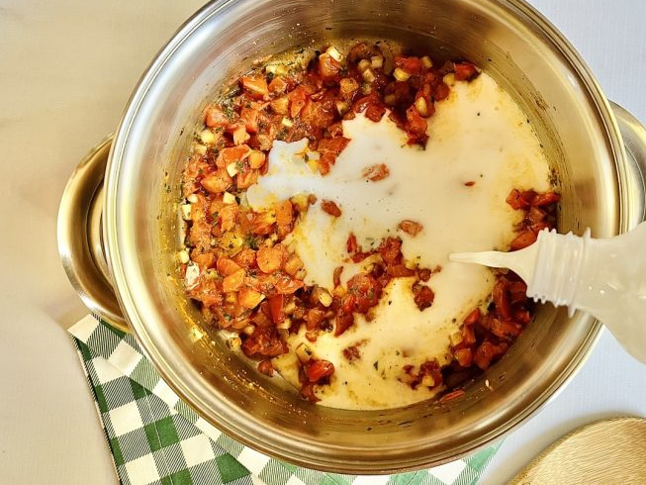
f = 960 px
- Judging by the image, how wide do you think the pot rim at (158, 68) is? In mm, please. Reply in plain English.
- Probably around 235 mm.
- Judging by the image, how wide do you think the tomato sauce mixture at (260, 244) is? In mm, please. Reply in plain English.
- Probably around 194 mm.
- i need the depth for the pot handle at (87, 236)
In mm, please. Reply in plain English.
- About 483 mm from the camera.
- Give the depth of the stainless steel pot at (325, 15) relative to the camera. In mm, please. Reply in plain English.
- Estimated at 477 mm.
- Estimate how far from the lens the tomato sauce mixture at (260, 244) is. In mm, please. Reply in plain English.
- It's 489 mm away.
